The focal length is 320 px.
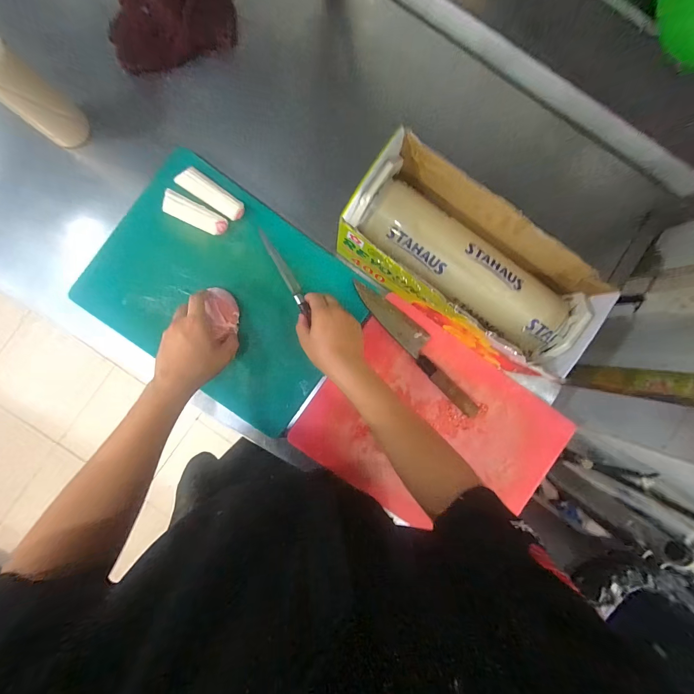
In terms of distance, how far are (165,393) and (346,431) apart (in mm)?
276

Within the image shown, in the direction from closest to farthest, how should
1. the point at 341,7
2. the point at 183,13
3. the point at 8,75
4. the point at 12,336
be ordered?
the point at 8,75
the point at 183,13
the point at 341,7
the point at 12,336

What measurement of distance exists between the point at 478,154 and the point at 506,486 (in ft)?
2.38

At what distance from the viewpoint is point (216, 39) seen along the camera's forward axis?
1.675 ft

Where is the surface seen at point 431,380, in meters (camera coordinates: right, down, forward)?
(0.138, 0.055, 0.514)

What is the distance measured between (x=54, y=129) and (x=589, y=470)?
1.11 m

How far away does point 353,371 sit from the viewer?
1.376ft

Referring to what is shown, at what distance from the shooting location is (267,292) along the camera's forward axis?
0.50m

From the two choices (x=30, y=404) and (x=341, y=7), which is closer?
(x=341, y=7)

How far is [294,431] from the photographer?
0.52 m

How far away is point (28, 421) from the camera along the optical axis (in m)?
1.33

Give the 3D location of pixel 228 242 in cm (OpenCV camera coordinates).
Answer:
(-18.8, -16.7, 50.2)

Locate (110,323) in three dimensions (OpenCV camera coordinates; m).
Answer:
(-0.376, -0.037, 0.501)

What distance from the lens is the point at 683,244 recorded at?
525mm

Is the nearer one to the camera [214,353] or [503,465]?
[214,353]

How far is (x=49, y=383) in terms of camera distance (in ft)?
4.43

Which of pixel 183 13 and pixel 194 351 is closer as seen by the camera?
pixel 194 351

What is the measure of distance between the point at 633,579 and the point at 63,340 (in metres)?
1.94

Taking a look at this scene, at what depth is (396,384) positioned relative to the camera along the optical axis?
0.52 meters

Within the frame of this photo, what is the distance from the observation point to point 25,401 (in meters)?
1.32

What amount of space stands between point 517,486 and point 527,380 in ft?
0.62

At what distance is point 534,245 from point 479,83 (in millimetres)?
466

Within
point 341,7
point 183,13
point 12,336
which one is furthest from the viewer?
point 12,336
